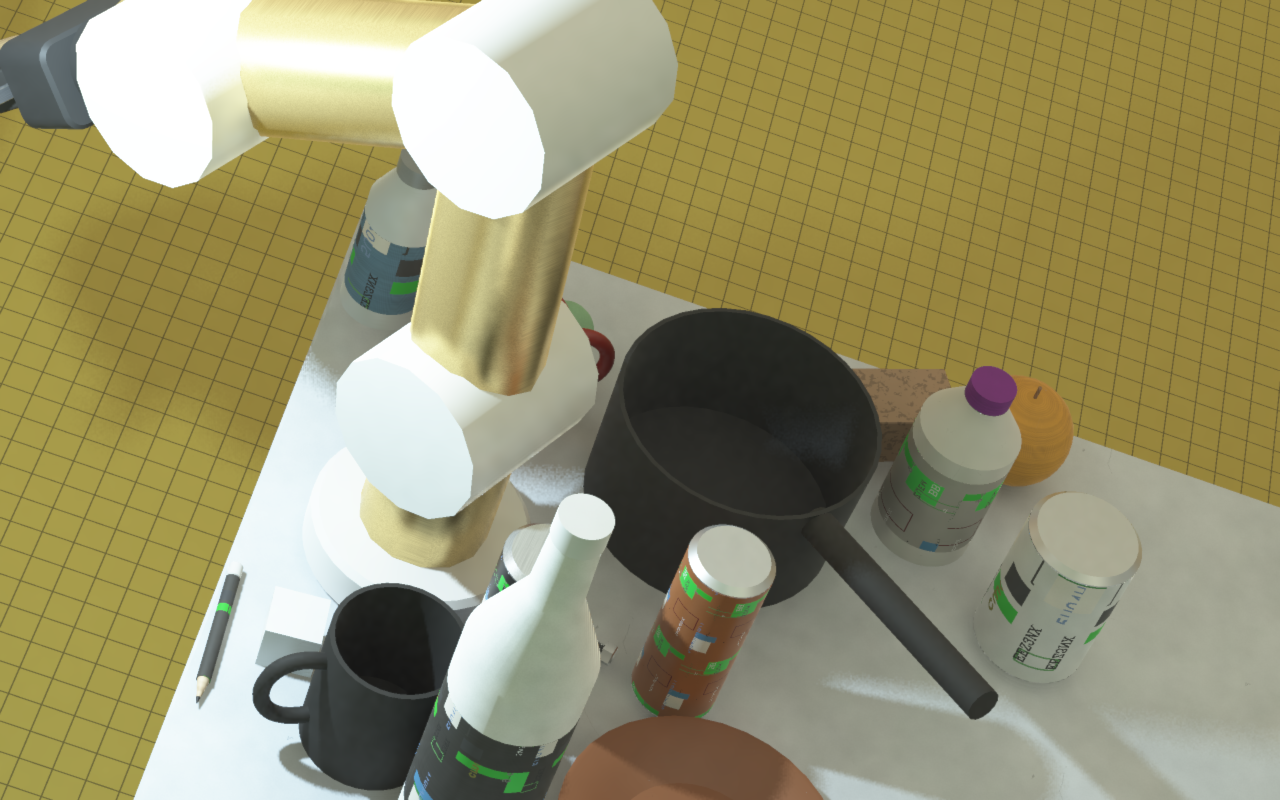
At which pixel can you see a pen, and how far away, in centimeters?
(218, 627), 199.0 centimeters

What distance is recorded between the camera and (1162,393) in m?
3.234

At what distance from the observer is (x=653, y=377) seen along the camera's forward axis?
217.1 cm

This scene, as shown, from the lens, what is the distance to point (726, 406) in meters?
2.213

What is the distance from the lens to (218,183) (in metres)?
3.080

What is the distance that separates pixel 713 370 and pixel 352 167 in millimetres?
1020

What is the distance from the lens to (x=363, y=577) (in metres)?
2.009

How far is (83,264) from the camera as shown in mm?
2973

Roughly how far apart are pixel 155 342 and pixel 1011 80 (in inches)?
39.47

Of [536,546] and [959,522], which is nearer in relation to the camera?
[536,546]

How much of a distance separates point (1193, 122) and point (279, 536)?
1695mm

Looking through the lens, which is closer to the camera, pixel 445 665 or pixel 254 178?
pixel 445 665

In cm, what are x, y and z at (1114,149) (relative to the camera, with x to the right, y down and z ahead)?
(48.2, -25.4, 344.9)

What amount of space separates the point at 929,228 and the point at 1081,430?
26.6 centimetres

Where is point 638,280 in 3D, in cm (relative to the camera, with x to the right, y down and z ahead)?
(-0.1, -11.1, 314.4)

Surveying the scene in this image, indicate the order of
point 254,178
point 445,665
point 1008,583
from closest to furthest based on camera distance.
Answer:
point 445,665 → point 1008,583 → point 254,178

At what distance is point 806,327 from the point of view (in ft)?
10.378

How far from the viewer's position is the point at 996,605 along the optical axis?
2121 millimetres
